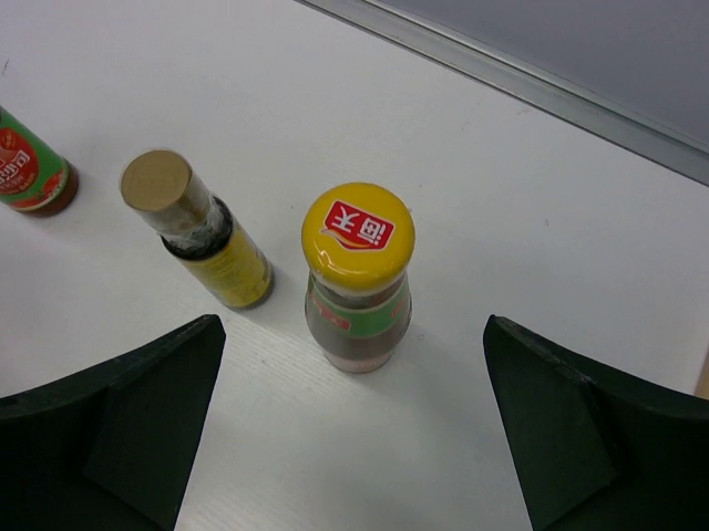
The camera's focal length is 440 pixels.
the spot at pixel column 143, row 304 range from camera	309 mm.
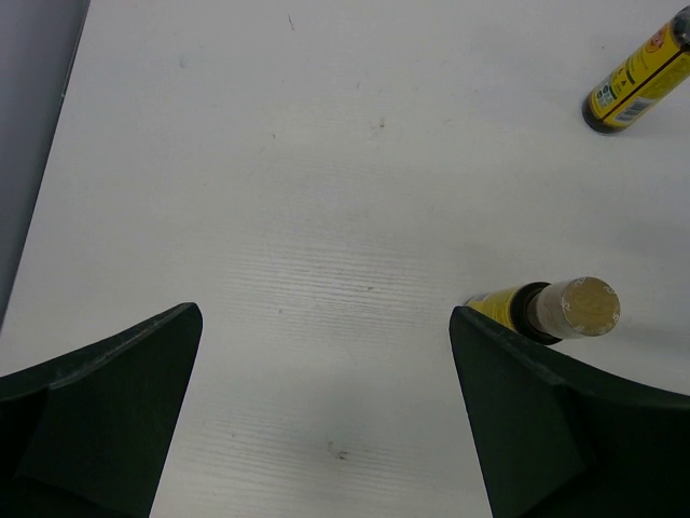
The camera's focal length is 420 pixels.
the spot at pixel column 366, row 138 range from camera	366 mm.
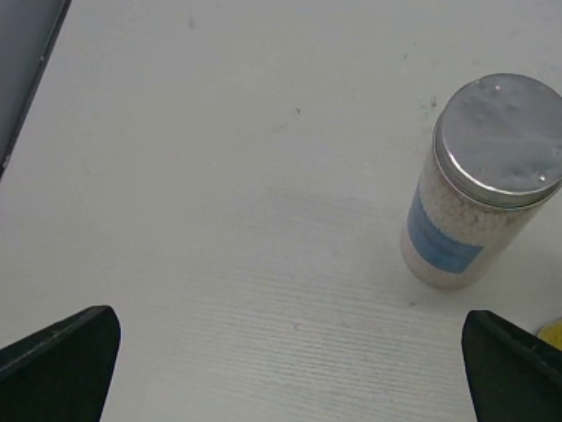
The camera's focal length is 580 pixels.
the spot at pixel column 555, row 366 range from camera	97 mm.
